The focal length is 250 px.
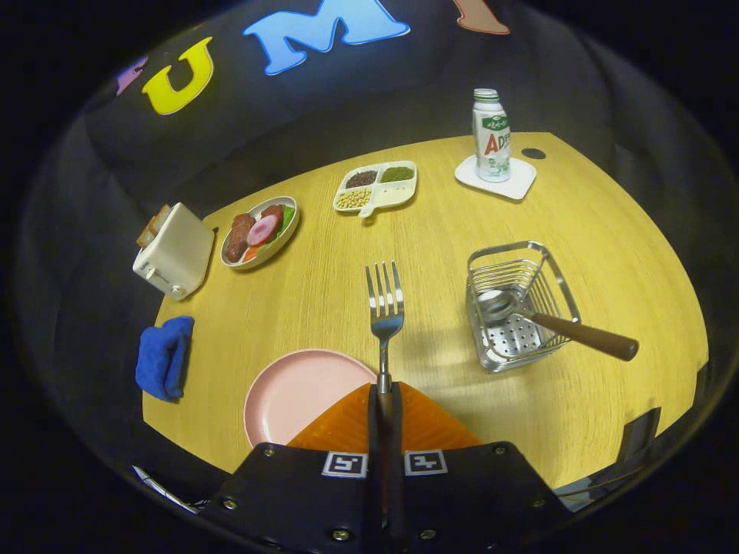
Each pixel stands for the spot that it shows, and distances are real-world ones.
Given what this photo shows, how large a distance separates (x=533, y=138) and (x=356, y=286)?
0.616 meters

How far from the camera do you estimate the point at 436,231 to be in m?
0.359

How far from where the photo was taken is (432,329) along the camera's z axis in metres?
0.271

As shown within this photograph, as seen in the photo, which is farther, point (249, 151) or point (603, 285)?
point (249, 151)

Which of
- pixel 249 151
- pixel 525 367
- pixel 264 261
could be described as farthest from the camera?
pixel 249 151

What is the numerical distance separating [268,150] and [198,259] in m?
0.395

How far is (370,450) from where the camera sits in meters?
0.072

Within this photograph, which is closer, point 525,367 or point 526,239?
point 525,367

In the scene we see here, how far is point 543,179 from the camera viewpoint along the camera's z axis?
34.8cm

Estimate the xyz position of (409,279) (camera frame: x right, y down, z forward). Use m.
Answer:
(0.051, 0.004, 0.325)

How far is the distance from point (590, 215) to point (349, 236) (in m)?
0.405

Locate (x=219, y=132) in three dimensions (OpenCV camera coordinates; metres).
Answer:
(-0.448, -0.486, 0.517)

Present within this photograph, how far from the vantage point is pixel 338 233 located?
0.432 meters

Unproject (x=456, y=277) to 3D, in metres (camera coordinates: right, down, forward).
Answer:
(0.109, 0.000, 0.302)

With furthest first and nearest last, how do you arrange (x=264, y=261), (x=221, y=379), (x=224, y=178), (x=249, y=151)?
(x=224, y=178) → (x=249, y=151) → (x=264, y=261) → (x=221, y=379)

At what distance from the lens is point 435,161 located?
0.486m

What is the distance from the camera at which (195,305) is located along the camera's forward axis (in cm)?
46.8

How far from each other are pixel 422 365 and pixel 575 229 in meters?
0.309

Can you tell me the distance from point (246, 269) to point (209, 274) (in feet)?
0.468

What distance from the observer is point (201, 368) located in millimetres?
355

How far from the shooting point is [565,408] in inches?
6.07

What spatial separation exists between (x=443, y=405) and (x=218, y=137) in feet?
2.869

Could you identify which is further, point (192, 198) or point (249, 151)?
point (192, 198)
